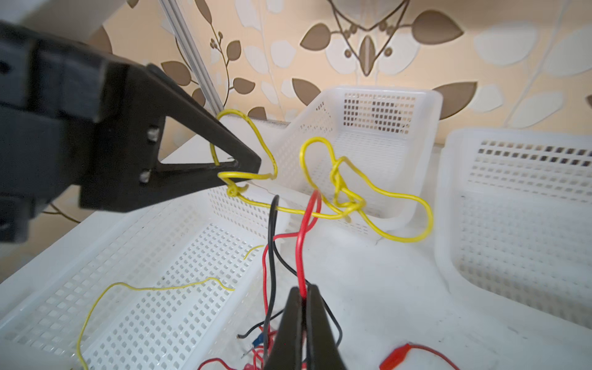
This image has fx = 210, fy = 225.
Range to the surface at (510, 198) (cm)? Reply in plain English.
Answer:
The estimated depth of the surface at (510, 198) from the camera is 34.2 centimeters.
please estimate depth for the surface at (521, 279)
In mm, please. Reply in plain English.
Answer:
From the lens, the surface at (521, 279) is about 268 millimeters away.
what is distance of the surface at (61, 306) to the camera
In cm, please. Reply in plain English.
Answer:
From the viewpoint of this photo, the surface at (61, 306) is 28.6 centimeters away.
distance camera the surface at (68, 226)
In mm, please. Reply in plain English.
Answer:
The surface at (68, 226) sits 558 millimeters from the camera.
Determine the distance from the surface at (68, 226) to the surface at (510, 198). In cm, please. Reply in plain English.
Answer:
The Euclidean distance from the surface at (68, 226) to the surface at (510, 198) measures 100.2 centimeters.
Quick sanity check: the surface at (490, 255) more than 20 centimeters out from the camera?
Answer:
yes
